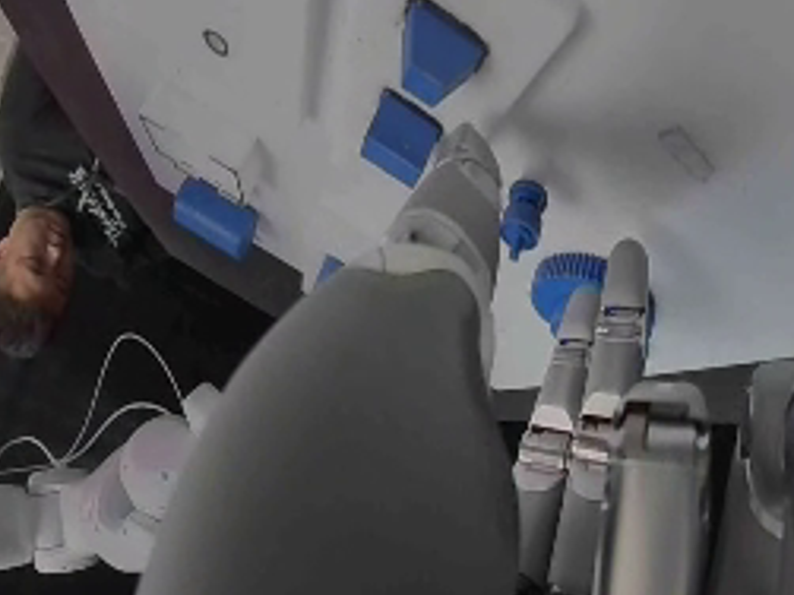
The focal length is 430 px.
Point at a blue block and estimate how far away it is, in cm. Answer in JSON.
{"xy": [441, 52], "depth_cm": 9.8}
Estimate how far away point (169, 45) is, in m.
0.149
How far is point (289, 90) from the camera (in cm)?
15.2
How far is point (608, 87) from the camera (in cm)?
10.9
